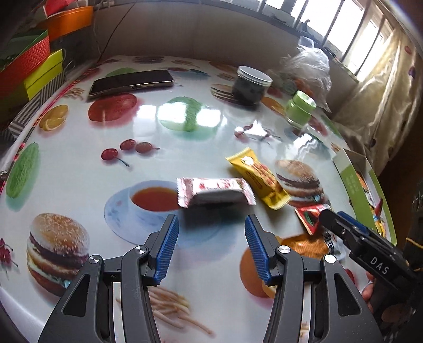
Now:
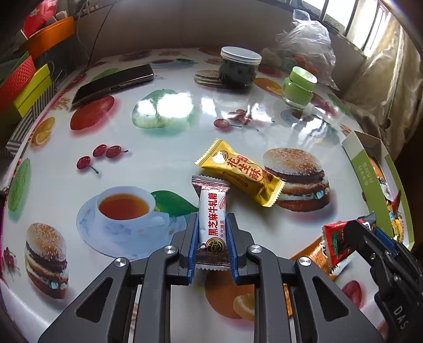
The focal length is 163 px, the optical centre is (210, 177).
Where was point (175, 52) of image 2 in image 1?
[187, 62]
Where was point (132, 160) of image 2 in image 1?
[164, 157]
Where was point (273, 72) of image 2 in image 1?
[275, 92]
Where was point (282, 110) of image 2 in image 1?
[285, 127]
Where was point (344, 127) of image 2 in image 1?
[334, 145]
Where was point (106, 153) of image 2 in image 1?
[136, 147]
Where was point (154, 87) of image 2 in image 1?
[175, 93]
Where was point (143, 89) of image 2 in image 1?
[165, 93]
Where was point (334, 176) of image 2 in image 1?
[326, 184]
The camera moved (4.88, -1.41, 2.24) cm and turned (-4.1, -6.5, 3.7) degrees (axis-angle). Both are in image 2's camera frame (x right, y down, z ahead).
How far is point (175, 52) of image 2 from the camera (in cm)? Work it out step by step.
Same point in image 1: (187, 62)
Lens distortion: too large to triangulate
Depth ≈ 32.7 cm
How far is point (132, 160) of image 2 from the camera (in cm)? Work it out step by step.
Same point in image 1: (164, 157)
Lens distortion: too large to triangulate
Depth ≈ 15.4 cm
